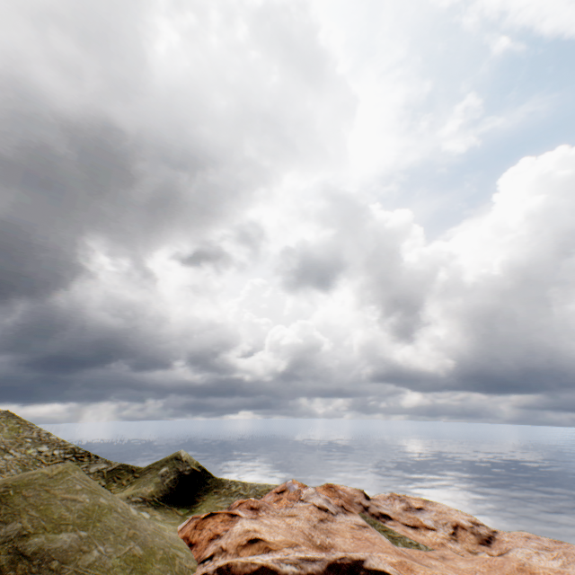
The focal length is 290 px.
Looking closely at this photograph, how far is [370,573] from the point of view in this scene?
14.8m

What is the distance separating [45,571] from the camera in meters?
11.5

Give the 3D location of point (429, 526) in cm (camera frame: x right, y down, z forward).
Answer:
(1576, 2649, 3181)

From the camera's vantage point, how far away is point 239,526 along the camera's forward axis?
61.9 ft

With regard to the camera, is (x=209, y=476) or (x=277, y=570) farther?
(x=209, y=476)

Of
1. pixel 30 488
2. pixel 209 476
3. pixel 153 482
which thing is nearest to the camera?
pixel 30 488

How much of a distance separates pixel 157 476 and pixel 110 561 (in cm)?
2145

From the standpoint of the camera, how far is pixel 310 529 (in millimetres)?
21391

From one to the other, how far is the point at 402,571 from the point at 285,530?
25.1 feet

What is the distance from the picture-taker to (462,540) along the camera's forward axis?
101 ft

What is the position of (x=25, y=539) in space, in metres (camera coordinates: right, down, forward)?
(-11.22, 10.80, 12.32)

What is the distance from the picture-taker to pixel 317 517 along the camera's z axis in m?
23.4

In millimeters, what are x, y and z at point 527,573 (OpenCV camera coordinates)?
(19422, 23125, 23234)

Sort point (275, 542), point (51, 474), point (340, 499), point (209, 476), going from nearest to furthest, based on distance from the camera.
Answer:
point (51, 474), point (275, 542), point (340, 499), point (209, 476)

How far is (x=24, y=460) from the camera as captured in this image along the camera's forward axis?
3412 cm

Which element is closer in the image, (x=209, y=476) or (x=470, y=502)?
(x=209, y=476)

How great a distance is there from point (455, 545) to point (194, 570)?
92.8 ft

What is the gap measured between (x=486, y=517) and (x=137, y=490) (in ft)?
255

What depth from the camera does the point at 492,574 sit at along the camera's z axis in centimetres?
2344

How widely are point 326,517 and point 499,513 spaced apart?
73.0 meters

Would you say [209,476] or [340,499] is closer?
[340,499]

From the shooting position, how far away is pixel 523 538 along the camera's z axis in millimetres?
32844

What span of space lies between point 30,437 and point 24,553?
1459 inches
